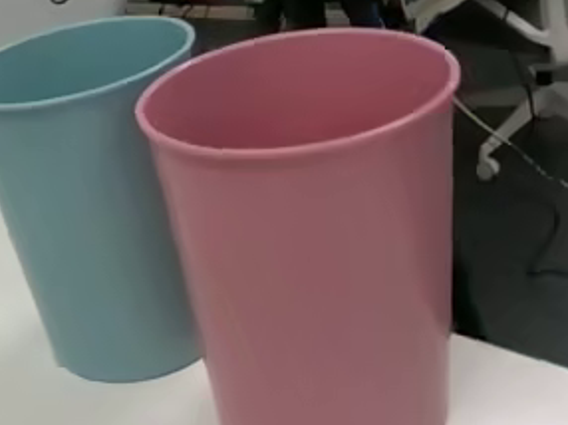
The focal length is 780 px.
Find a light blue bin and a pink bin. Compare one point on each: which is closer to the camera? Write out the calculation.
Light blue bin: at (92, 203), depth ≈ 48.6 cm
Pink bin: at (310, 261), depth ≈ 36.7 cm
Compare the depths: 36.7 < 48.6
Answer: pink bin
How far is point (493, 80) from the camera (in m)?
2.784
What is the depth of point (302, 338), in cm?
39.4
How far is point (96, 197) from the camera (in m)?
0.484
